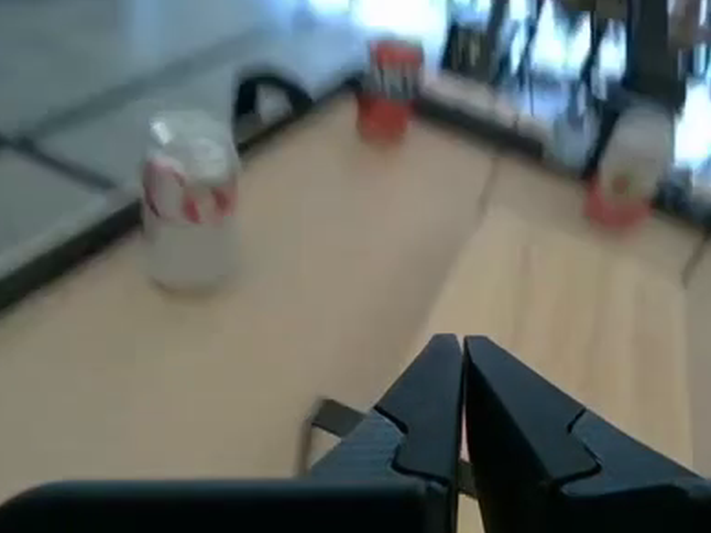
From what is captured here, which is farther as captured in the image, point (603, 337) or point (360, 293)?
point (360, 293)

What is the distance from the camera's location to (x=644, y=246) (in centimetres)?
64.7

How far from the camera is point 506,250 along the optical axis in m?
0.51

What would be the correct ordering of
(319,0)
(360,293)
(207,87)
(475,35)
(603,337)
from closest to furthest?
(603,337)
(360,293)
(475,35)
(207,87)
(319,0)

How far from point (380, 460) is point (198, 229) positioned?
0.40 meters

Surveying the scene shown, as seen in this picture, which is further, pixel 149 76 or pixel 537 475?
pixel 149 76

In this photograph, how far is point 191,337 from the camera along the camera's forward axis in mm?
452

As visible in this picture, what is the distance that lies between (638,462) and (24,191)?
7.335ft

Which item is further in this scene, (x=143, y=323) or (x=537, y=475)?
(x=143, y=323)

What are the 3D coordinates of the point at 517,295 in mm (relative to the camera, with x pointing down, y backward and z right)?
(23, -467, 130)

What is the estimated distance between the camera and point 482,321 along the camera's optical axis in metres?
0.43

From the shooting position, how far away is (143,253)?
514 millimetres

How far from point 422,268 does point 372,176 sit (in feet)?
0.52

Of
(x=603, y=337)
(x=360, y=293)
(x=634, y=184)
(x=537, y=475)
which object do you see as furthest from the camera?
(x=634, y=184)

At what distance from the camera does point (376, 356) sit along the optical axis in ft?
1.53

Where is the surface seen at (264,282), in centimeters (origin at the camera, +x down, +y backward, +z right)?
(1.4, -51.2, -7.6)

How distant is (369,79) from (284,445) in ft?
1.49

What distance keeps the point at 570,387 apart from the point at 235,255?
280 mm

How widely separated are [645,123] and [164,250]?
1.706 ft

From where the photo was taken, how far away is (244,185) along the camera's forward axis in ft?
2.02

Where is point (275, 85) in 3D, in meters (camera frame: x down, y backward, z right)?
(-0.223, -0.737, -0.097)

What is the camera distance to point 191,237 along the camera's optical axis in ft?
1.45

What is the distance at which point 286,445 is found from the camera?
1.290 feet
